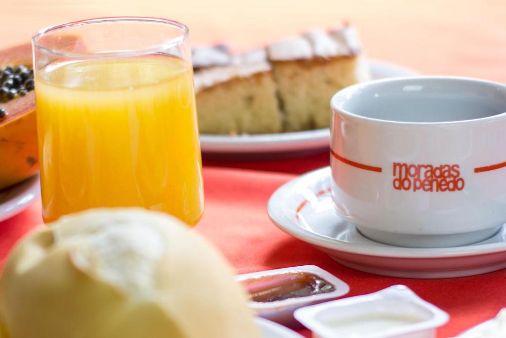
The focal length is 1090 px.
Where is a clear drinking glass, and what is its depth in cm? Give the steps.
Position in the image: (117, 118)
Edges: (96, 19), (136, 206)
Apparent size = √((136 − 96)² + (206 − 19)²) = 191 px
Real size ≈ 8.0 cm
Depth = focal length × real size ÷ apparent size = 1090 × 8.0 ÷ 191 = 45.7 cm
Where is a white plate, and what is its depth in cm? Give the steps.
Position in the image: (293, 137)
Edges: (205, 152), (416, 73)
Apparent size = √((416 − 205)² + (152 − 73)²) = 225 px
Real size ≈ 12.9 cm
Depth = focal length × real size ÷ apparent size = 1090 × 12.9 ÷ 225 = 62.5 cm
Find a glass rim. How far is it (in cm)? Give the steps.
Position in the image: (118, 53)
Edges: (31, 40), (188, 33)
Apparent size = √((188 − 31)² + (40 − 33)²) = 157 px
Real size ≈ 6.7 cm
Depth = focal length × real size ÷ apparent size = 1090 × 6.7 ÷ 157 = 46.5 cm
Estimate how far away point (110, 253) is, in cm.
35.7
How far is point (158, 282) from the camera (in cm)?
35.3
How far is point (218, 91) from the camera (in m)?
0.675
